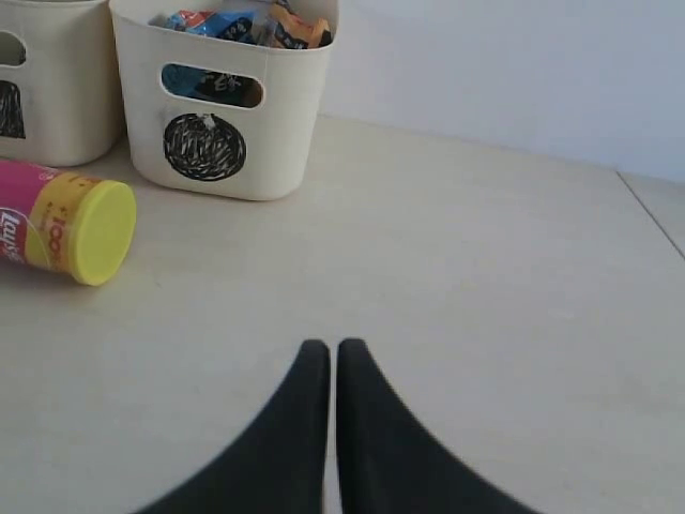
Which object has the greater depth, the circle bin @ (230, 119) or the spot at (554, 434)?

the circle bin @ (230, 119)

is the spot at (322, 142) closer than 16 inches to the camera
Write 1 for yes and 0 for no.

0

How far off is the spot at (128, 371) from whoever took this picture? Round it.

12 inches

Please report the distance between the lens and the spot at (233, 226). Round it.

18 inches

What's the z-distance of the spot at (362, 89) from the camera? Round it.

25 inches

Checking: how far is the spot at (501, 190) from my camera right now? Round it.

23 inches

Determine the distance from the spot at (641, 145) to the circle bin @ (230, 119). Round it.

21 inches

